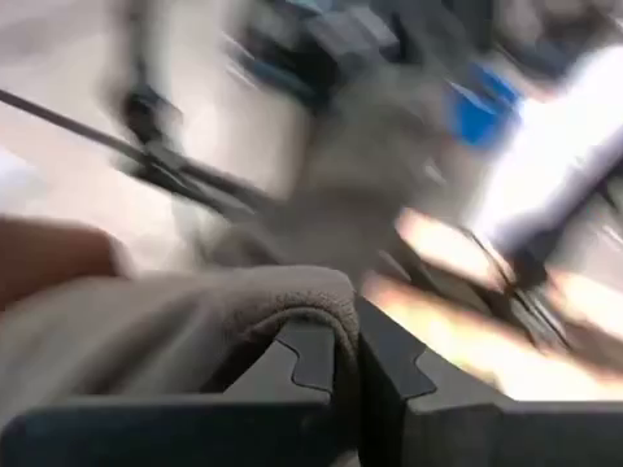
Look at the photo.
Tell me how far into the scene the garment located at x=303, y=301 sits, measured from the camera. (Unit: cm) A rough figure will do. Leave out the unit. 9
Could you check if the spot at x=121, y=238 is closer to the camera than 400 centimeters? yes
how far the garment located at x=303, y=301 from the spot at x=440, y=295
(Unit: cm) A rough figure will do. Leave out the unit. 64
